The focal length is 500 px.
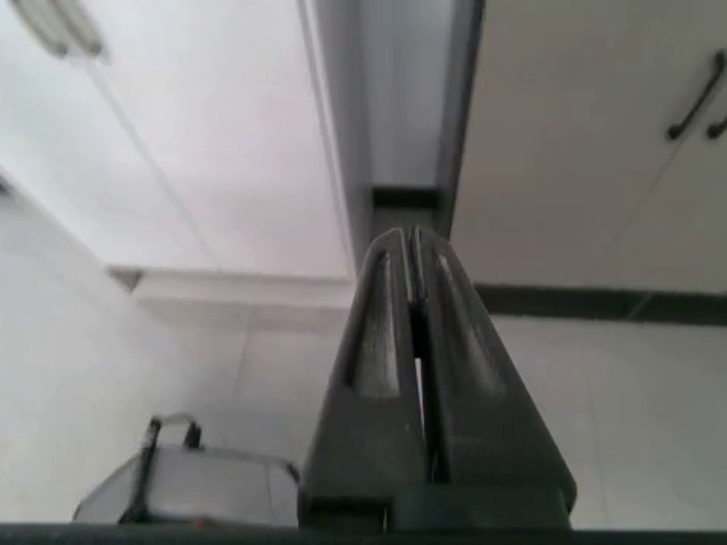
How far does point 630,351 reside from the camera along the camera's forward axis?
3.458 ft

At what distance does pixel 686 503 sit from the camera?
969mm

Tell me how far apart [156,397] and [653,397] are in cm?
104.2

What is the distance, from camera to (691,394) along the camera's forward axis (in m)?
1.022

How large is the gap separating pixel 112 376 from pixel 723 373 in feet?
4.257

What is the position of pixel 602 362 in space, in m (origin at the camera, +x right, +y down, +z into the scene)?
(0.511, 0.193, 1.046)

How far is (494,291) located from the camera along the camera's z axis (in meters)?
1.111

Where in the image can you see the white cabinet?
[196,137]

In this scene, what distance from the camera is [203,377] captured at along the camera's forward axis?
105.5cm

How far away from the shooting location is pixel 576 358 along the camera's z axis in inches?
41.36

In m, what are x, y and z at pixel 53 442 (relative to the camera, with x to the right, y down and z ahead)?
(-0.634, 0.349, 1.022)

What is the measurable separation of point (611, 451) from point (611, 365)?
0.578ft

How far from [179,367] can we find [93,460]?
0.243 metres

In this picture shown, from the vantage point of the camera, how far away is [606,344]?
3.482 ft

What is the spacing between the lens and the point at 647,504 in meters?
0.970
